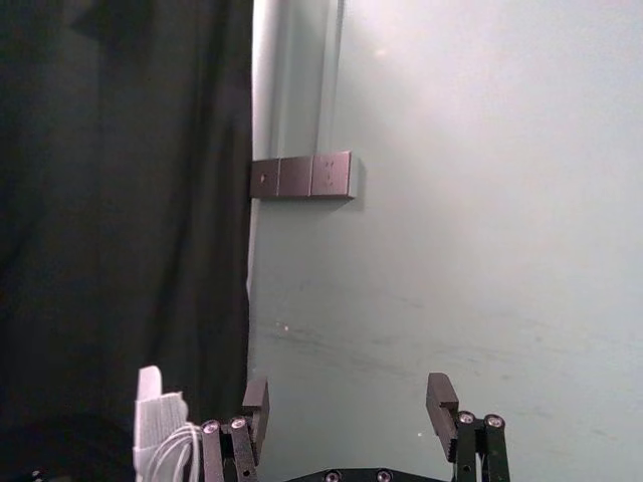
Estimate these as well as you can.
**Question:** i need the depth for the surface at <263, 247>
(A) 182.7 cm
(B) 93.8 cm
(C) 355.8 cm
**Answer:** B

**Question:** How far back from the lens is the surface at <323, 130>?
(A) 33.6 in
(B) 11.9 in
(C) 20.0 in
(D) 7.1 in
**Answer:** A

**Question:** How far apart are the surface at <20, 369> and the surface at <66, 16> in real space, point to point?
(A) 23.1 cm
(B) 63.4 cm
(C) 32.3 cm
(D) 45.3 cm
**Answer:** B

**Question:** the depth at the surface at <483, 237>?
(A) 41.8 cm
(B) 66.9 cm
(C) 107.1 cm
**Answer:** B

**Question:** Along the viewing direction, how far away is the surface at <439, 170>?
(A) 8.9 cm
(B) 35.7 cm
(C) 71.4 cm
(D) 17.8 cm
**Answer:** C

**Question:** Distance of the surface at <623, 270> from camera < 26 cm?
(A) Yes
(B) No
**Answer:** B

